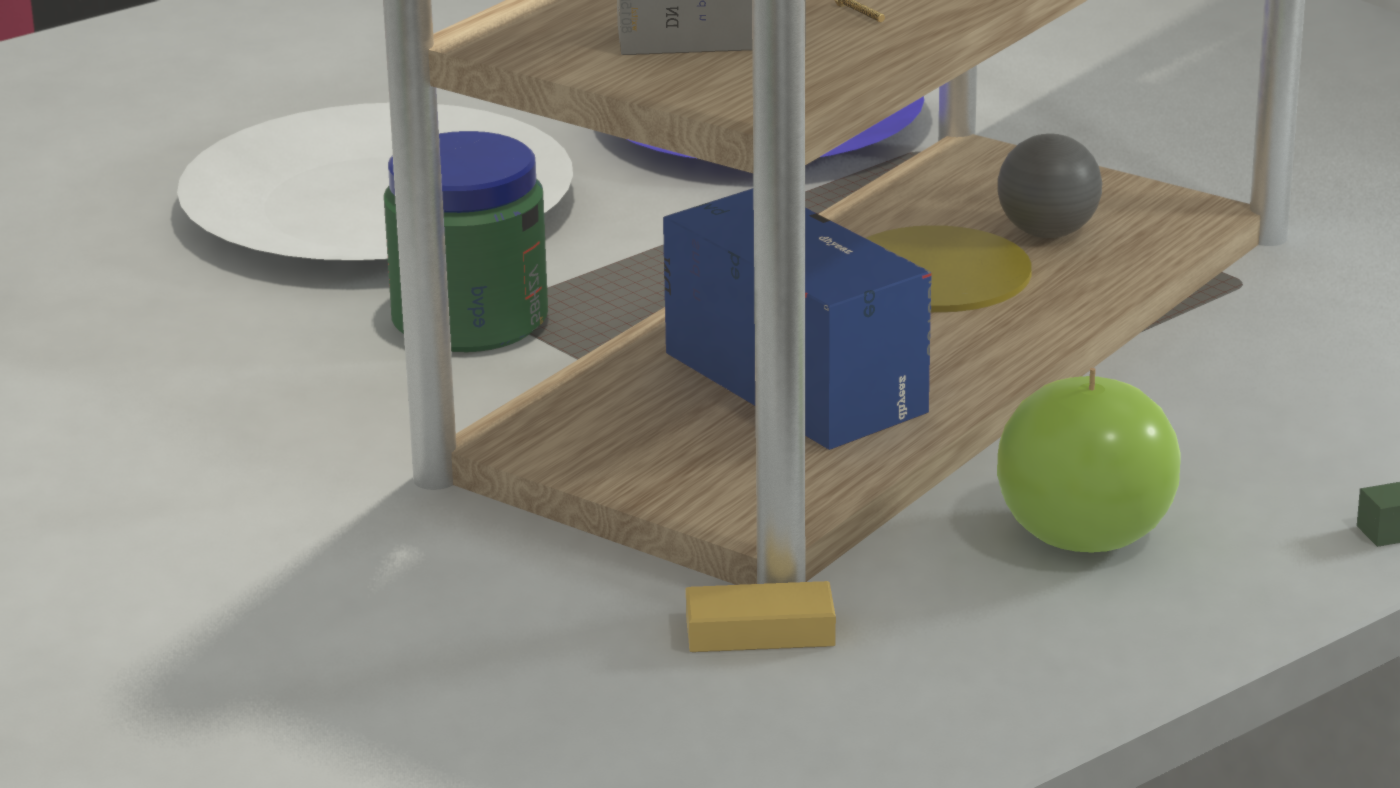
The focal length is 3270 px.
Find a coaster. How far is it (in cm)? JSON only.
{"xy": [961, 264], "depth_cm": 174.5}
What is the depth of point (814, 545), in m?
1.49
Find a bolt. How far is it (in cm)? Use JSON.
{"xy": [861, 9], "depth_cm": 150.5}
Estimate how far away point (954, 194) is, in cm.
183.7
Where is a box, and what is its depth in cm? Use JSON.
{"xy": [843, 317], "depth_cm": 154.2}
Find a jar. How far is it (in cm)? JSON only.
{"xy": [484, 240], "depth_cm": 167.5}
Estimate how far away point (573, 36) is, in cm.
149.0
